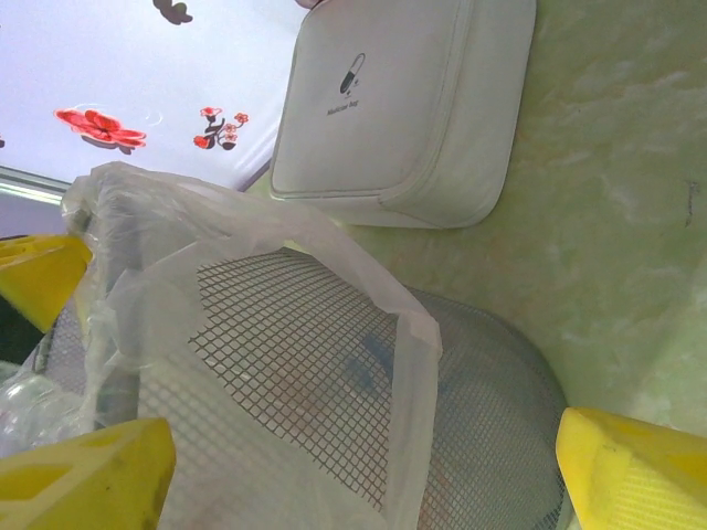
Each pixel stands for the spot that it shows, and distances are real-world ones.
Prompt: How long would a straight line from the spot at pixel 649,224 to the spot at pixel 492,25 be? No need to be exact.
Response: 184 mm.

Prompt: Would you say the spot at pixel 492,25 or the spot at pixel 484,338 is farther from the camera?
Response: The spot at pixel 492,25.

Prompt: Looking at this photo, is the spot at pixel 234,115 or the spot at pixel 444,423 farther from where the picture was taken?
Response: The spot at pixel 234,115.

Prompt: Tell me the distance between the spot at pixel 61,165 and the spot at pixel 484,338. No need to be exact.
Response: 769 mm.

